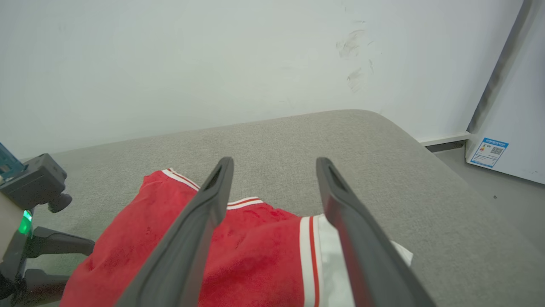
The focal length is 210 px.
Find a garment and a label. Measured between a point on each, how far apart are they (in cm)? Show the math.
Garment: pixel (275, 261), depth: about 16.9 cm
Label: pixel (491, 149), depth: about 72.2 cm
Offset across the image: about 80.5 cm
Depth offset = 72.2 - 16.9 = 55.3 cm
Total distance = sqrt(offset across the image^2 + depth offset^2) = sqrt(80.5^2 + 55.3^2) = 97.7 cm
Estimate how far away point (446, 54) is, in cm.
63.4
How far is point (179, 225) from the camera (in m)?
0.07
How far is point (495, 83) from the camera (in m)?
0.69
